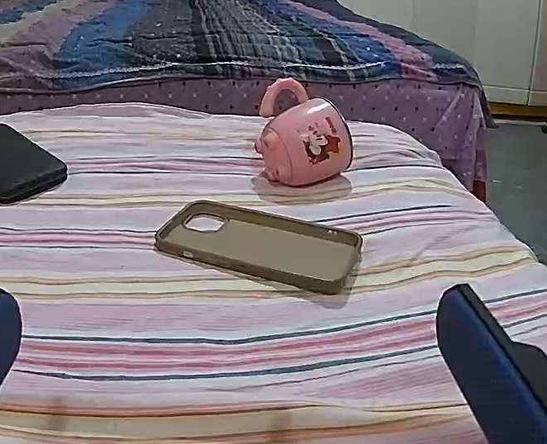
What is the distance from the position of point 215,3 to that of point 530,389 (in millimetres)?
1993

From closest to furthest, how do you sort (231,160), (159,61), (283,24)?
(231,160)
(159,61)
(283,24)

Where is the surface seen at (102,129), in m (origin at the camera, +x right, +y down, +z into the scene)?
(-0.195, -0.103, 0.554)

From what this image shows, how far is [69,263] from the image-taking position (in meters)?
0.353

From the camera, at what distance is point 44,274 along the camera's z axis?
1.109ft

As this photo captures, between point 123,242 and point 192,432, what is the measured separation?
0.627ft

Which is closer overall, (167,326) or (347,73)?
(167,326)

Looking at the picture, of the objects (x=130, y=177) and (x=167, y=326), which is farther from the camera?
(x=130, y=177)

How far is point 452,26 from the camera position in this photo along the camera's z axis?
2.403m

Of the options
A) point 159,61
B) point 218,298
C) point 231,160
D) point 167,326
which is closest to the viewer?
point 167,326

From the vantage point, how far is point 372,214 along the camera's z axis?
440 mm

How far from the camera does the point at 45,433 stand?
0.719ft

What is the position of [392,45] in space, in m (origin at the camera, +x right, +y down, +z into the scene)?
(0.291, -0.411, 1.143)

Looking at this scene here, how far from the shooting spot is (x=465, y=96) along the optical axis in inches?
42.58

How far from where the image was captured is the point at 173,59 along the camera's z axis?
1.025 metres

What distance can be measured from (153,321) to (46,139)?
323mm

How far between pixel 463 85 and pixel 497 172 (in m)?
0.992

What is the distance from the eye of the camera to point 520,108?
2.658m

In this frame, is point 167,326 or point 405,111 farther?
point 405,111

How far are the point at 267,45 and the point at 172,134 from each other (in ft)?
1.959

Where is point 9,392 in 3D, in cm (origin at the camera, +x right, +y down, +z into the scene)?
(-13.6, 9.5, 23.5)

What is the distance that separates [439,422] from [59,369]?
0.206m

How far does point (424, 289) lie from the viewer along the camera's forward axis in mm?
354
